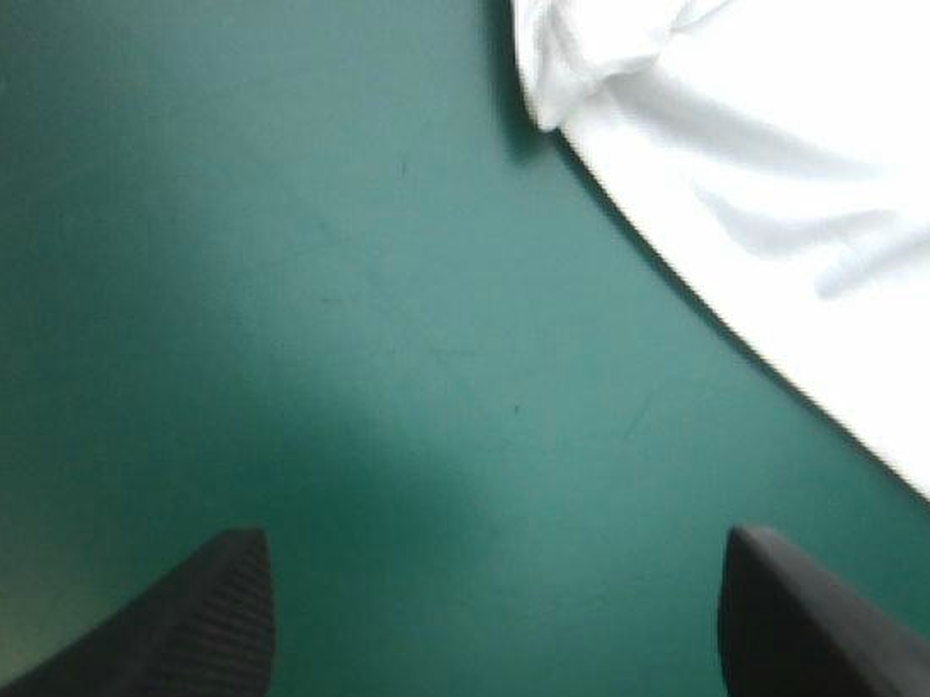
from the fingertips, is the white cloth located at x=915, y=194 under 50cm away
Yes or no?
Yes
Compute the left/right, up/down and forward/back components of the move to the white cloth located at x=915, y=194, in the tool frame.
14.2cm to the right, 2.4cm up and 18.8cm forward
